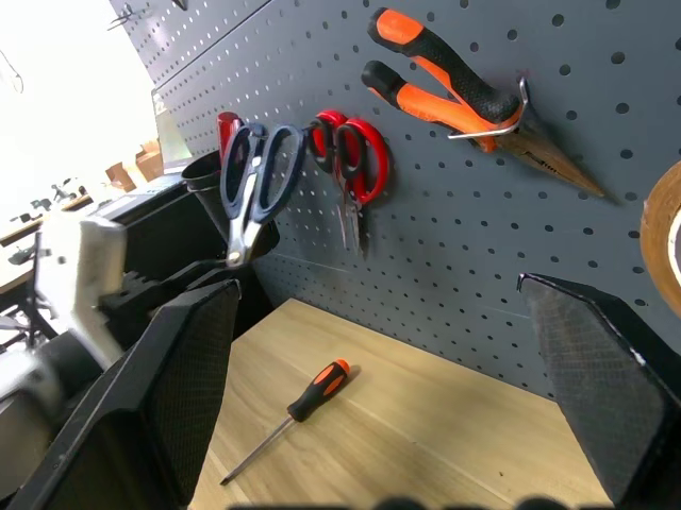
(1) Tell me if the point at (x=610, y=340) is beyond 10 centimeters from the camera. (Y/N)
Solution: N.
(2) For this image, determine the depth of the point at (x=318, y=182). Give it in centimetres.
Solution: 44.5 centimeters or so.
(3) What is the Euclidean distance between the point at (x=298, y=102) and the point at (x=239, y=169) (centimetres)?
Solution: I'd say 8.5 centimeters.
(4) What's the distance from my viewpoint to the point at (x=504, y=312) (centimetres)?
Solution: Looks like 34.8 centimeters.
